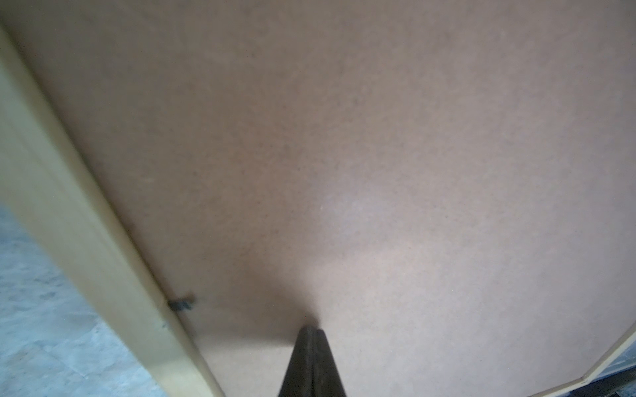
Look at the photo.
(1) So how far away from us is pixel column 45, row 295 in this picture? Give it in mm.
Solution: approx. 72 millimeters
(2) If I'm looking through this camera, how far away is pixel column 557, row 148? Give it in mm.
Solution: approx. 76 millimeters
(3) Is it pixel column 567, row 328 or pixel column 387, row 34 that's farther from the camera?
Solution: pixel column 567, row 328
